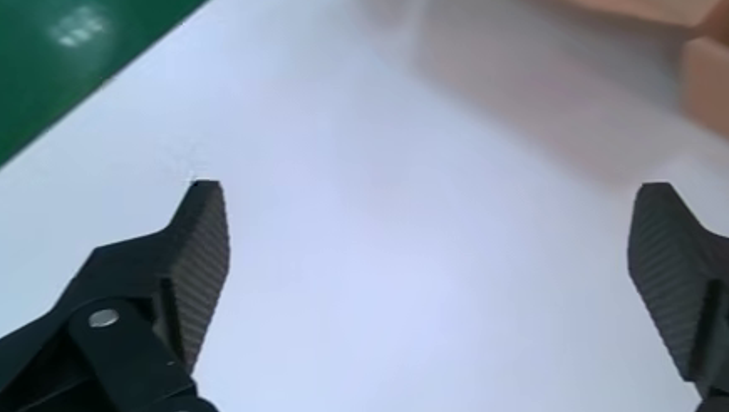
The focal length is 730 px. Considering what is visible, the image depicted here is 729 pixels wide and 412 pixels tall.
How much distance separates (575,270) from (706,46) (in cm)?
10.7

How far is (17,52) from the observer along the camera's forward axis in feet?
4.852

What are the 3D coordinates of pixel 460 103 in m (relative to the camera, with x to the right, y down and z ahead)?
(0.049, -0.052, 0.367)

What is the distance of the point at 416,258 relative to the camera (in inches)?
13.06

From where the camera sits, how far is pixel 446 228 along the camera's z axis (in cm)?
33.6

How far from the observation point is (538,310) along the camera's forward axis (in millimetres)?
309

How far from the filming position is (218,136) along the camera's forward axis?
1.265ft

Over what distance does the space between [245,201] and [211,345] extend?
7.3 centimetres

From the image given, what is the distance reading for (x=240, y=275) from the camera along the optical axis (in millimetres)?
346

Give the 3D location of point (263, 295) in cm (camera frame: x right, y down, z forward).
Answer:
(-4.6, 4.1, 33.8)

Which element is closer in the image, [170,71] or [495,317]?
[495,317]

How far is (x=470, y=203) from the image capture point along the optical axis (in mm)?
340

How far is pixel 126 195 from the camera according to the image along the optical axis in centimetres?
38.0

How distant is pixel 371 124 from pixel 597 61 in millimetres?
119

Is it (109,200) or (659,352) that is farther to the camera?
(109,200)

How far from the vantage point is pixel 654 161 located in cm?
32.9

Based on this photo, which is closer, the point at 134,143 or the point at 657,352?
the point at 657,352

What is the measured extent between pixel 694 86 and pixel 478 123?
0.330 feet

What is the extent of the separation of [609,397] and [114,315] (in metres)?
0.228

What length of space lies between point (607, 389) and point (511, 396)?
0.037 m

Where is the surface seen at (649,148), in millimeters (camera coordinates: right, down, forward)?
(132, -27, 333)
